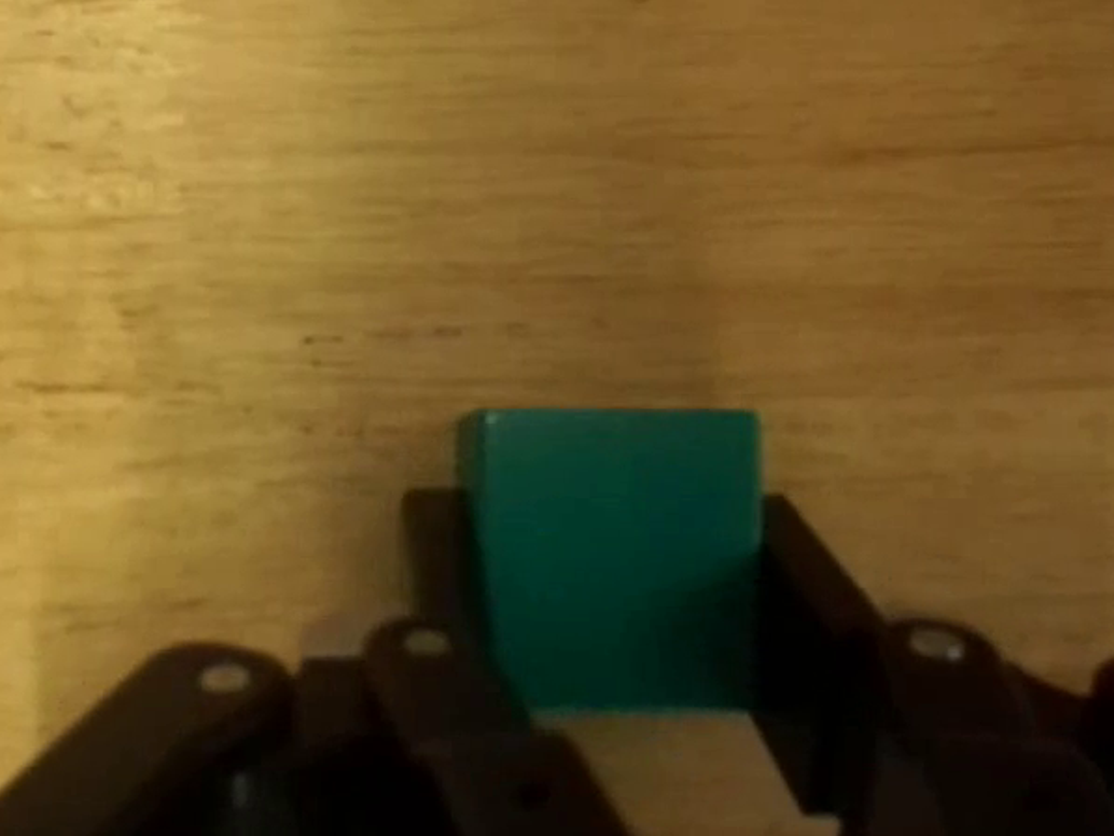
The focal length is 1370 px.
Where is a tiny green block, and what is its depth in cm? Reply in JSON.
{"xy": [612, 493], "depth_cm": 15.1}
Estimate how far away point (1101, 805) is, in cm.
9.6
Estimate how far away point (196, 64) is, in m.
0.18
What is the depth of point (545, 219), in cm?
17.7
